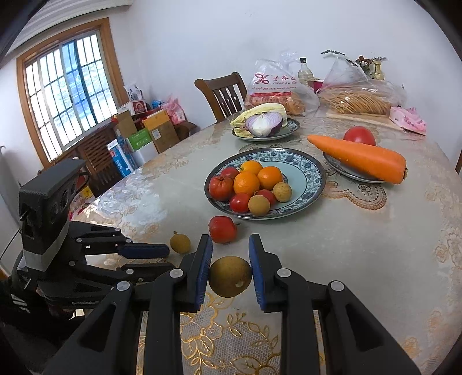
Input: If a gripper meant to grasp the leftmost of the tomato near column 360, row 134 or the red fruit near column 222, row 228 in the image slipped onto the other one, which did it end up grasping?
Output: the tomato
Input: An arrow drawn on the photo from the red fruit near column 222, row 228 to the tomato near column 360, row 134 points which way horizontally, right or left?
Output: right
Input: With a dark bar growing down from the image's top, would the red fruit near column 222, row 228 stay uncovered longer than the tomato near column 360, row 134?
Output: yes
